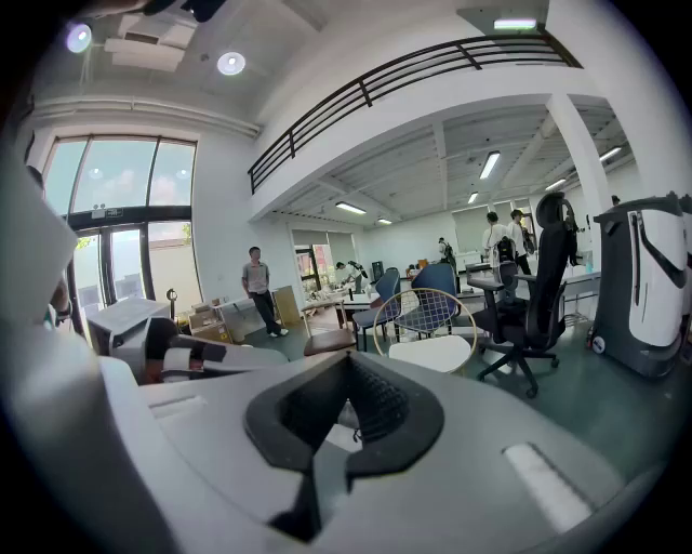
1. Camera-to-pixel x=315, y=298 range?
4.62 m
2. From this vantage point, how far off is pixel x=449, y=185?
3.55 m
3. distance from camera to pixel x=234, y=175?
2.83 m
